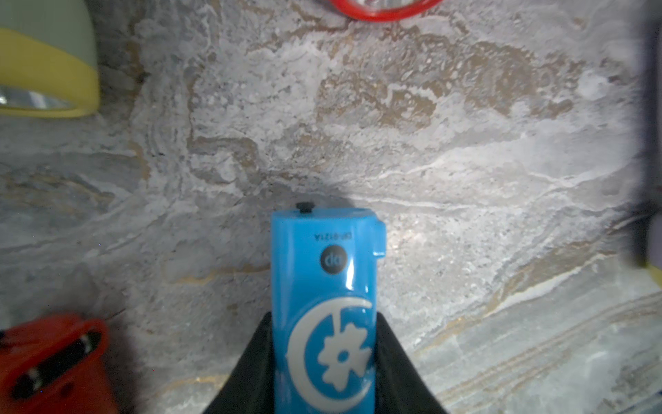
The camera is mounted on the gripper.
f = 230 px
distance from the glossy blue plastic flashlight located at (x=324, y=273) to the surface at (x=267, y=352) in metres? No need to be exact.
A straight line from the glossy blue plastic flashlight located at (x=324, y=273) to the surface at (x=267, y=352) would be 0.03 meters long.
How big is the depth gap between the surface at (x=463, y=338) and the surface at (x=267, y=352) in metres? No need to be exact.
Seen from the camera, the surface at (x=463, y=338) lies further off than the surface at (x=267, y=352) by about 0.05 meters.
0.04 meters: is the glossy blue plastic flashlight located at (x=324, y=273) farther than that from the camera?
yes
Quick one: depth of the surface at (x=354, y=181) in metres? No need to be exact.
The distance from the camera to the surface at (x=354, y=181) comes out to 0.10 meters.
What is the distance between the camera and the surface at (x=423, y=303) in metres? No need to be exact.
From the lens, the surface at (x=423, y=303) is about 0.11 meters away.
